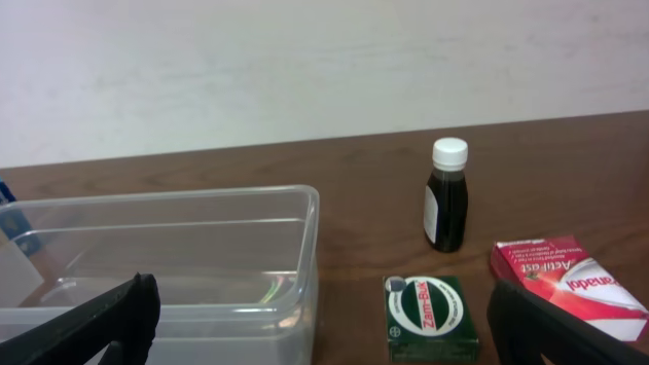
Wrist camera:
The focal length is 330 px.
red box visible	Y.
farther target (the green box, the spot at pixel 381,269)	spot at pixel 381,269
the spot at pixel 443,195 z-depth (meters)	0.309
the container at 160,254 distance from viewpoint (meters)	0.338
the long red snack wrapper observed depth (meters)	No long red snack wrapper in view.
